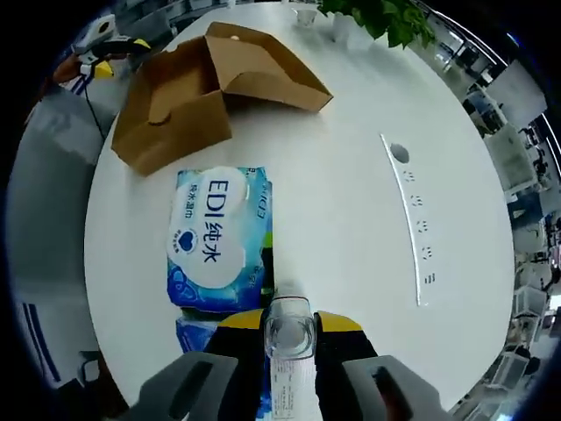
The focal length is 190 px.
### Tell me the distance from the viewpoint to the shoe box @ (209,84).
25.7 centimeters.

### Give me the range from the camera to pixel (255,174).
17.7 centimeters.

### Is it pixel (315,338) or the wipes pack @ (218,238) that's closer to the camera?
Pixel (315,338).

